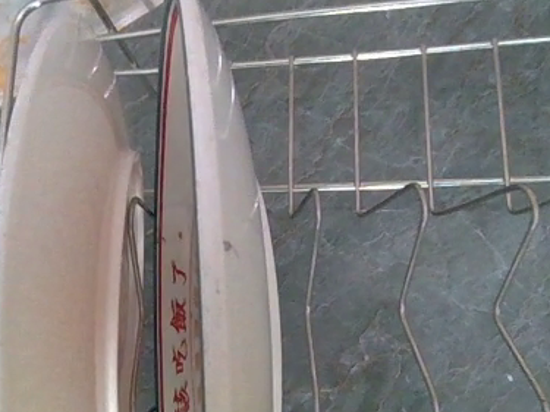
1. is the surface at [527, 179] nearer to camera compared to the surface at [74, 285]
Nope
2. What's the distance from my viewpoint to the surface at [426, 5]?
11.6 inches
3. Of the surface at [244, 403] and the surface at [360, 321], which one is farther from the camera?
The surface at [360, 321]
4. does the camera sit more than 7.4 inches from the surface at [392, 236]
Yep
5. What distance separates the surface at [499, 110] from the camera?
10.9 inches
